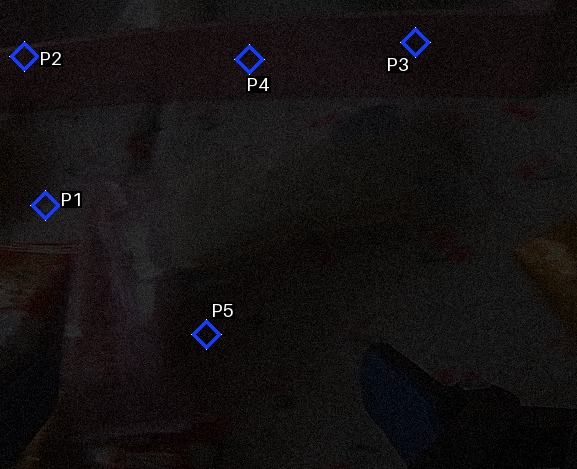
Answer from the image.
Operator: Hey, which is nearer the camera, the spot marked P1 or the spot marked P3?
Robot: spot marked P3
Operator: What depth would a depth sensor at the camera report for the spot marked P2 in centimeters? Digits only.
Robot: 22
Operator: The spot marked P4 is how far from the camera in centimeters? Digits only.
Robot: 21
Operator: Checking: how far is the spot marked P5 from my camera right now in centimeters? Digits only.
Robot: 20
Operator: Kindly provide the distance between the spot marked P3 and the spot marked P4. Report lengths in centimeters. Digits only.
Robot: 6
